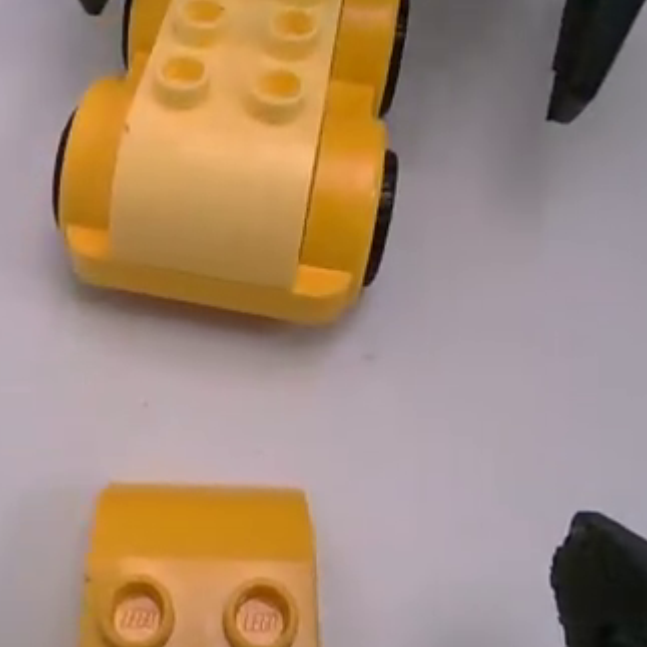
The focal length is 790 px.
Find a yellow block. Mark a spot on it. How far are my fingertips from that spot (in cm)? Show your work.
Where the fingertips would meet: at (213, 555), depth ≈ 9.5 cm
Yellow block: at (199, 619), depth ≈ 10.3 cm
Ahead = object depth - fingertip depth = 10.3 - 9.5 = 0.8 cm
Right of the fingertips ≈ -0.2 cm
Down from the fingertips ≈ 1.1 cm
Straight-line distance = √(ahead² + right² + down²) = √(0.8² + (-0.2)² + 1.1²) = 1.4 cm
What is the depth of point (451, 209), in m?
0.171
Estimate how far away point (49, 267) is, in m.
0.159
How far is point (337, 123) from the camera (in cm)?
13.8
